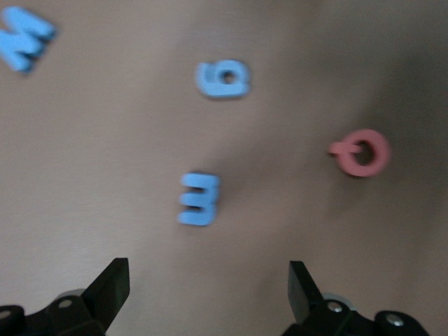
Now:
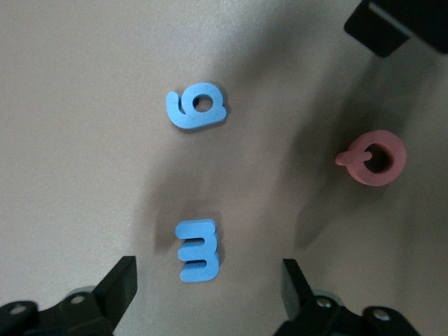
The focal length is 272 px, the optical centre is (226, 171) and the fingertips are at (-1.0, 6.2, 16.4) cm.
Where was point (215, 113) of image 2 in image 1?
[238, 87]
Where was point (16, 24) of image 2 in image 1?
out of view
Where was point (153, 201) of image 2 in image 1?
[170, 152]
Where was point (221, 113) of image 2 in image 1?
[243, 88]
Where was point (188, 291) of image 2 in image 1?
[182, 232]
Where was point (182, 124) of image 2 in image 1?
[206, 91]
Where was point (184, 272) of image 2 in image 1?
[182, 214]
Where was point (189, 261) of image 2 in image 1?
[188, 206]
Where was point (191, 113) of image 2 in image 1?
[217, 83]
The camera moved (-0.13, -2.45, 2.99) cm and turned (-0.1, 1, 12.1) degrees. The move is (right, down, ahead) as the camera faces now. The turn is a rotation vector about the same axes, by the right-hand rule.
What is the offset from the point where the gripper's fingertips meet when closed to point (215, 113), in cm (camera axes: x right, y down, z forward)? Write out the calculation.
Same point in image 1: (238, 87)
Lens distortion: small
Without the rotation = (238, 87) rotated by (0.1, -1, -12.1) degrees = (215, 86)
Shift in y = 86 - 113 = -27 px
Pixels from centre = 86 - 171 = -85 px
Depth = (focal length × move down - pixels from centre × move ahead) / shift = (272 × (-2.45) - (-85) × 2.99) / (-27) = (-666.4 - (-254.15)) / (-27) = -412.25 / (-27) = 15.3 cm
Right of the camera = (x - centre x) × depth / focal length = (215 - 226) × 15.3 / 272 = -0.6 cm
Down from the camera = (y - centre y) × depth / focal length = (113 - 171) × 15.3 / 272 = -3.3 cm
Offset = (right, down, depth) - fingertips = (-0.6, -3.3, 15.3) - (-1.0, 6.2, 16.4) = (0.4, -9.5, -1.1) cm
If I closed now, would that point be between the fingertips? no
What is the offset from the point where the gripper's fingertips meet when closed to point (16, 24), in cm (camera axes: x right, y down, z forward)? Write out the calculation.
Same point in image 1: out of view, so can't triangulate
Estimated depth ≈ 15.6 cm
Right of the camera = (x - centre x) × depth / focal length = (16 - 226) × 15.6 / 272 = -12.0 cm
Down from the camera = (y - centre y) × depth / focal length = (24 - 171) × 15.6 / 272 = -8.4 cm
Offset = (right, down, depth) - fingertips = (-12.0, -8.4, 15.6) - (-1.0, 6.2, 16.4) = (-11.0, -14.6, -0.8) cm
If I closed now, would that point be between the fingertips? no
